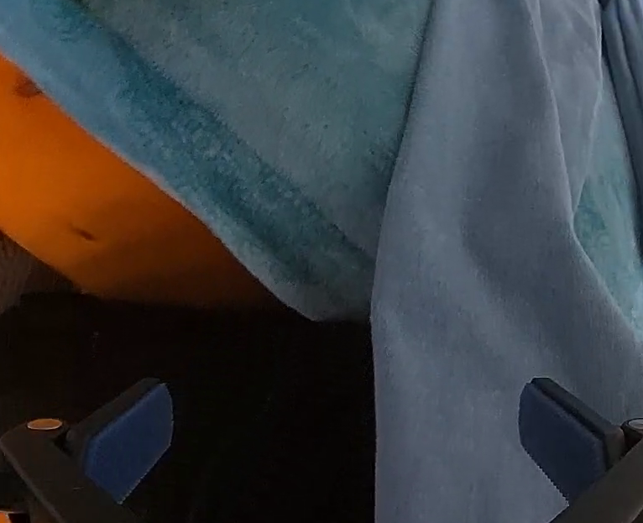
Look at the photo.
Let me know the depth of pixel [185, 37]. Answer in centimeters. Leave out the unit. 16.6
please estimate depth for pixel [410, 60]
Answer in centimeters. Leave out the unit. 21.4
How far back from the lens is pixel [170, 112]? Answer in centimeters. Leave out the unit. 18.1
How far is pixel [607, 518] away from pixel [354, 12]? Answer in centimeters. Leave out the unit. 17.3
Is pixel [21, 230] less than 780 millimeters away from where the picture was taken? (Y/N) Y
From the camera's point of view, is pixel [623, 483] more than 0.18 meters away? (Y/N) N
